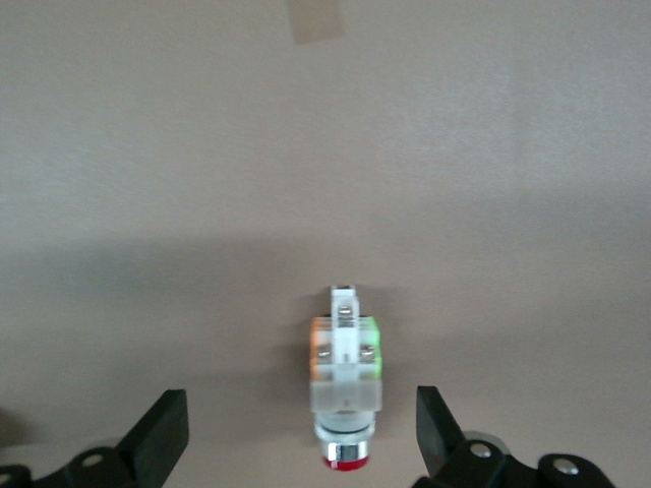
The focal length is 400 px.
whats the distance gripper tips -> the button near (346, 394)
~18 millimeters
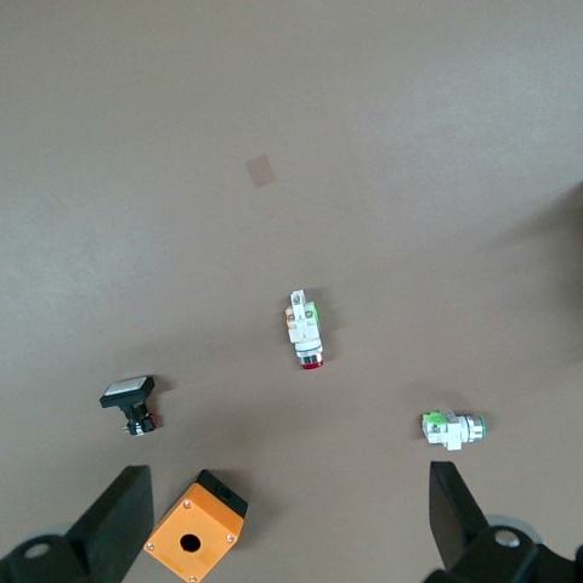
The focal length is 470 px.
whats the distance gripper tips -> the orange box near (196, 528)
~394 millimeters
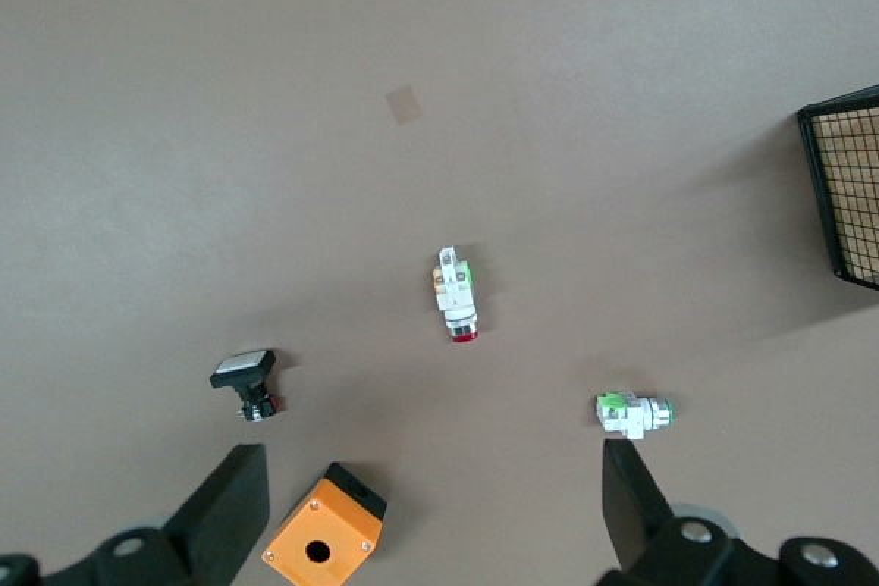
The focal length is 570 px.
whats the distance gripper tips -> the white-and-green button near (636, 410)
~383 millimeters
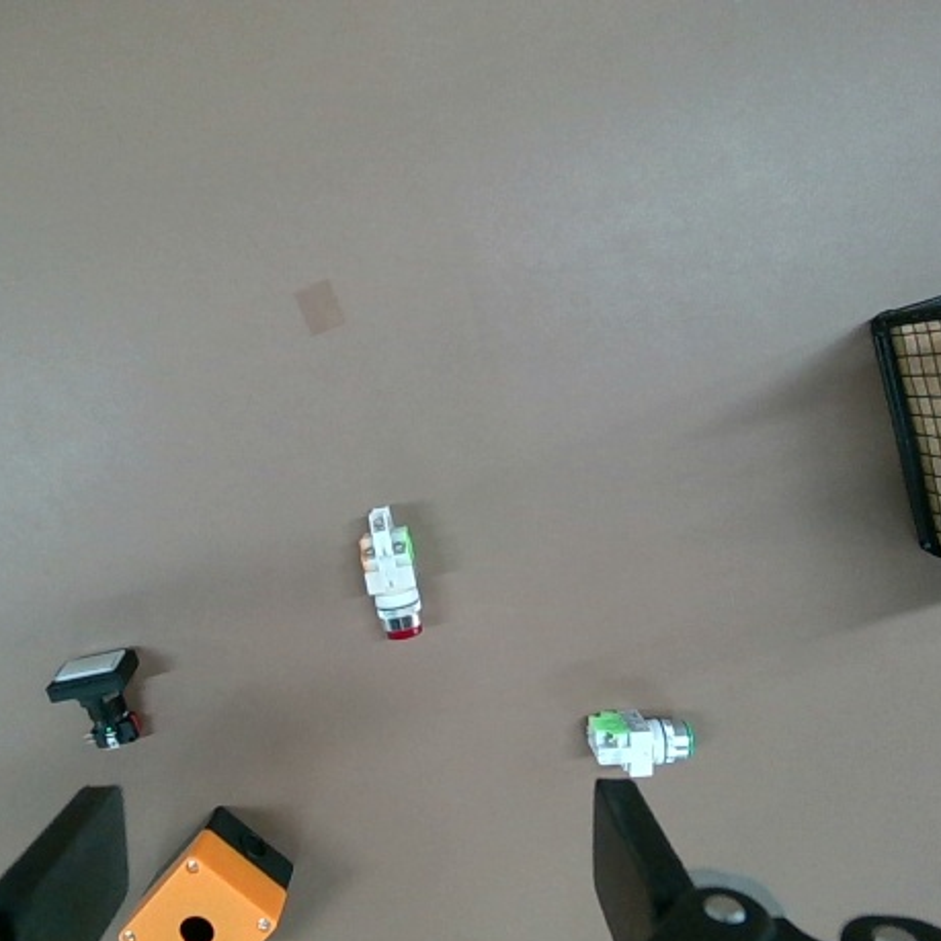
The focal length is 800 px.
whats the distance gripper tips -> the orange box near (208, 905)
~397 millimeters
